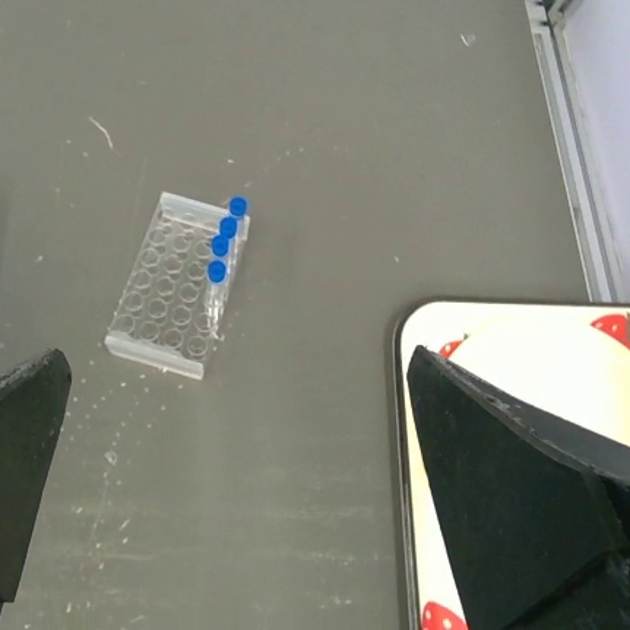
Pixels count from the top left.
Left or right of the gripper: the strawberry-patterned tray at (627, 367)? right
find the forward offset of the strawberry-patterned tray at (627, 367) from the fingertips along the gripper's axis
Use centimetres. around 16.6 centimetres
